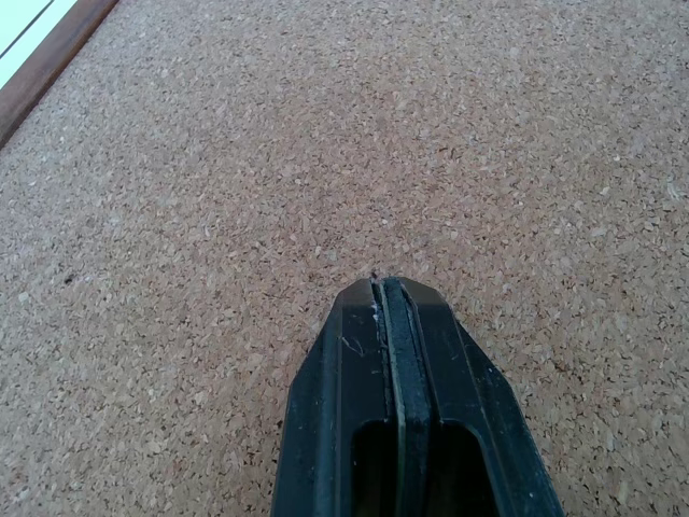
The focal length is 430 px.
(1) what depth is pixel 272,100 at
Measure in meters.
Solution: Estimated at 0.145 meters.
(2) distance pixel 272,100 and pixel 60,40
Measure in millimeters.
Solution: 104 millimeters or so.
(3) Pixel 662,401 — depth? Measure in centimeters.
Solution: 8.7 centimeters.
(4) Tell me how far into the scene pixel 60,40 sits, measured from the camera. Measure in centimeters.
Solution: About 17.4 centimeters.
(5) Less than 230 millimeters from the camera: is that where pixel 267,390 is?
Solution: yes
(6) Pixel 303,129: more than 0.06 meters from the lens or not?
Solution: yes
